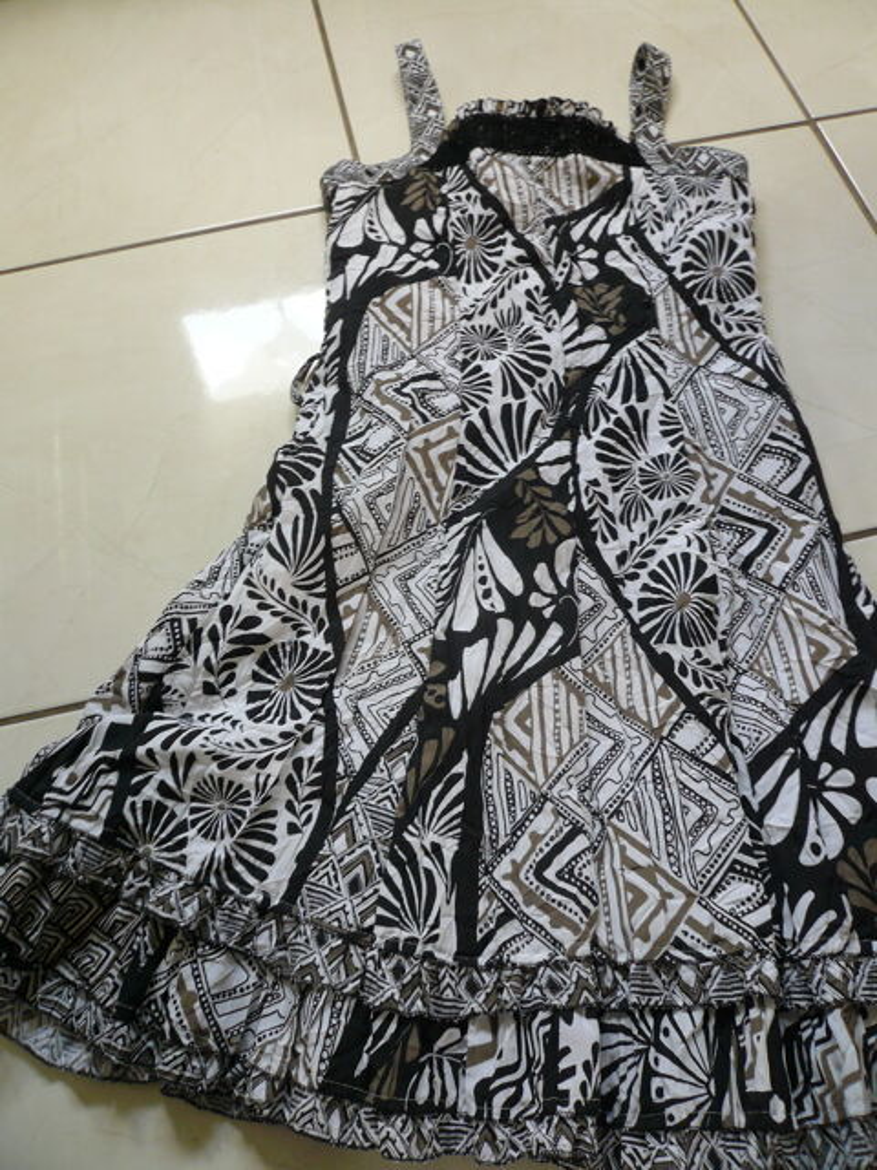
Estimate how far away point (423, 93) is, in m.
0.962
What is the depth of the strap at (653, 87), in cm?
95.5
